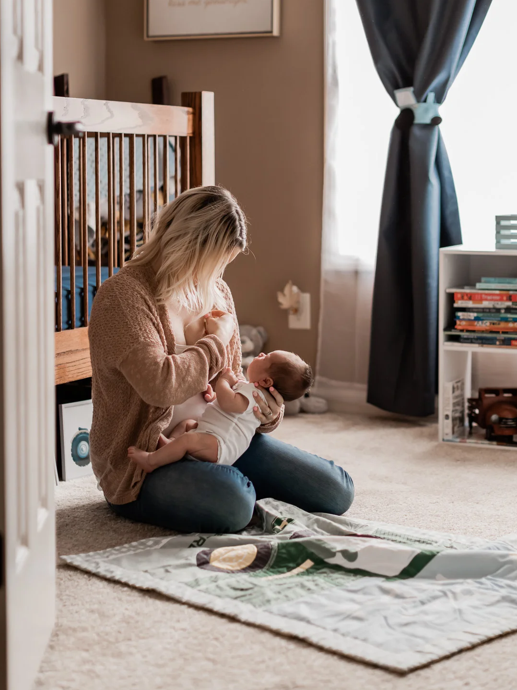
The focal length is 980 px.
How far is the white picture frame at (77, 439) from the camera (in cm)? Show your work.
Endpoints: (75, 401), (79, 477)
Physical span ≈ 19.8 cm
Apparent span = sqrt((79 - 75)^2 + (477 - 401)^2) = 76 px
Depth = focal length * physical span / apparent span = 980 * 19.8 / 76 = 255.3 cm
